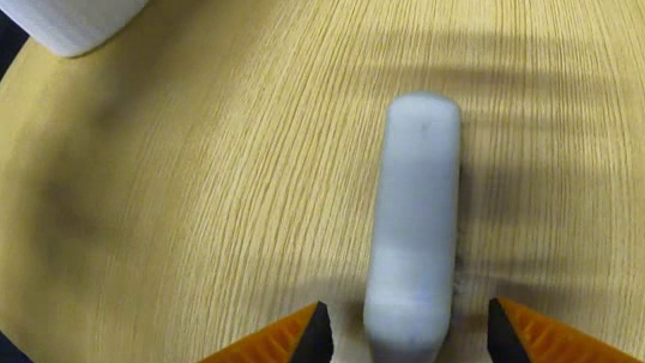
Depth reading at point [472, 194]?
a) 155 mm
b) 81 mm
a)

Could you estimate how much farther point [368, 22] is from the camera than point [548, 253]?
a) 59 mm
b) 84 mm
a)

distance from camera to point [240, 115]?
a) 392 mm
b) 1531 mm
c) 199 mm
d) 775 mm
c)

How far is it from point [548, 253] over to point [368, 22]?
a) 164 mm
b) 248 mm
a)

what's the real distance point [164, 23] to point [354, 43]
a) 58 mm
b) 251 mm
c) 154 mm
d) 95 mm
c)

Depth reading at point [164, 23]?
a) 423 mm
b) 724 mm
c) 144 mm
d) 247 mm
d)

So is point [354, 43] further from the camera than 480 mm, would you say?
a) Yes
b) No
b)

